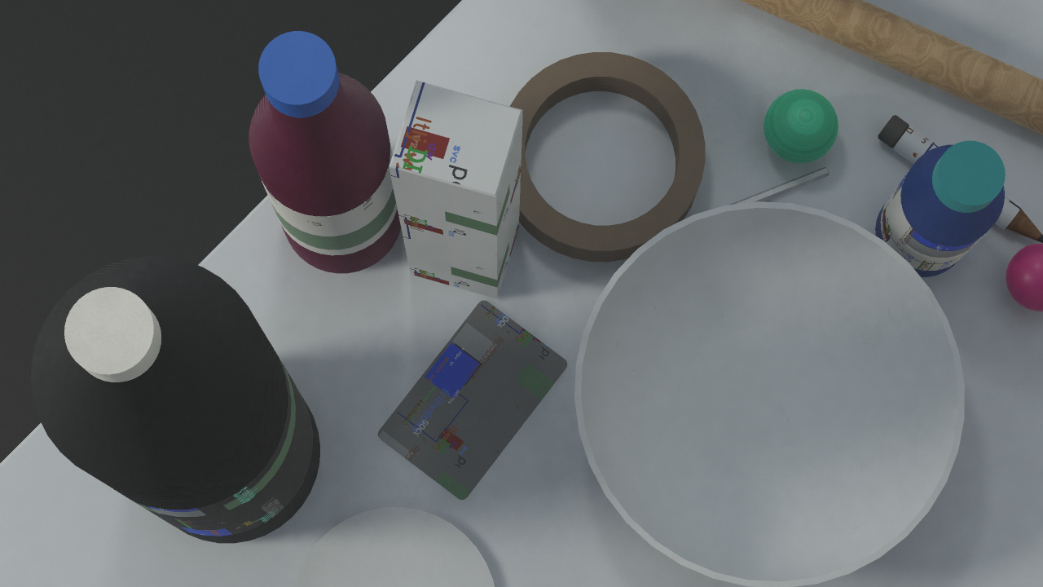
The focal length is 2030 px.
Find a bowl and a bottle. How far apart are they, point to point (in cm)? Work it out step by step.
Bowl: at (769, 395), depth ≈ 99.1 cm
Bottle: at (943, 205), depth ≈ 91.7 cm
Difference in the image plane ≈ 11.3 cm
Depth difference = 99.1 − 91.7 = 7.4 cm
Distance = √(difference in the image plane² + depth difference²) = √(11.3² + 7.4²) = 13.5 cm
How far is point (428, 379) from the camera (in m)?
0.994
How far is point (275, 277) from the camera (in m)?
1.005
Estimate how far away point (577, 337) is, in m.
1.000
